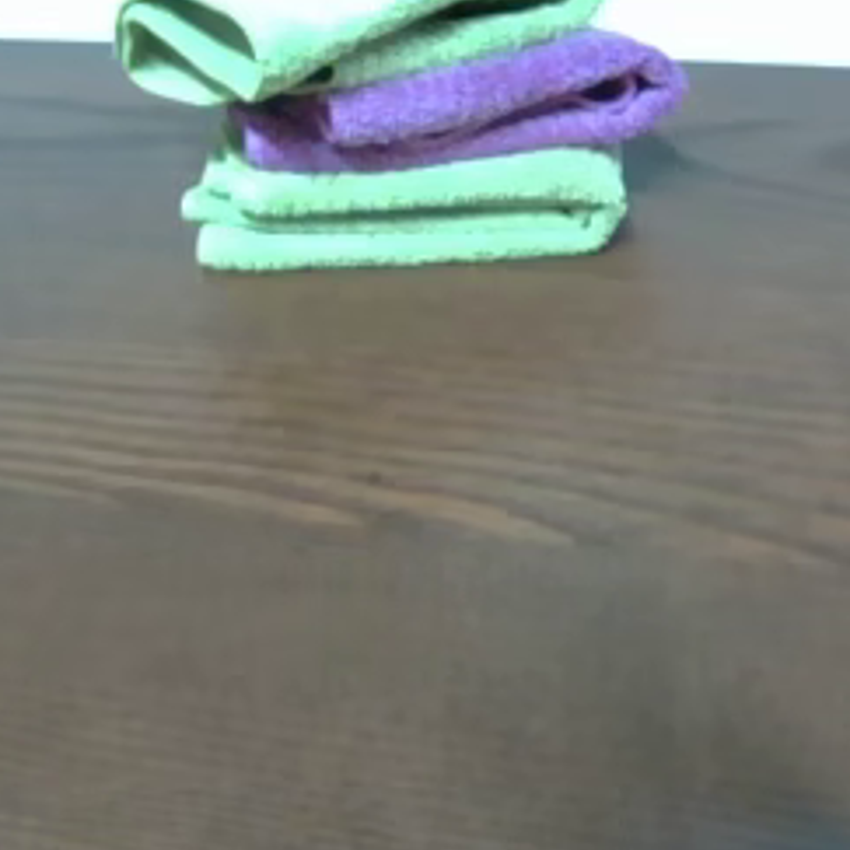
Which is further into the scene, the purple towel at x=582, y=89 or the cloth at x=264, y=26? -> The purple towel
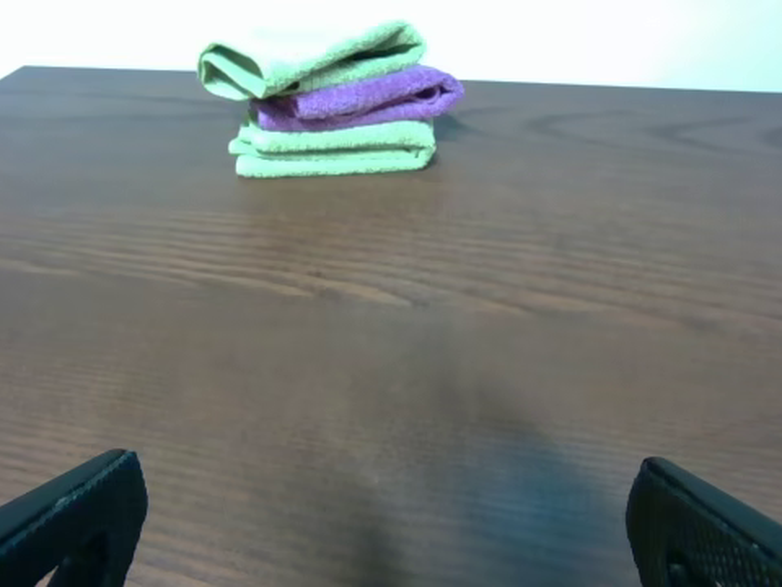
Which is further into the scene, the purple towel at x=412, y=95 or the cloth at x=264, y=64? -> The purple towel
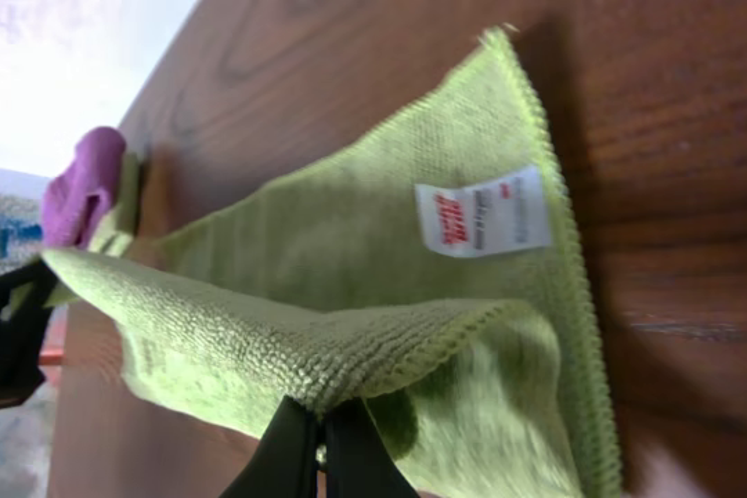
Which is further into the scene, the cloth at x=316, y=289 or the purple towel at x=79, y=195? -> The purple towel
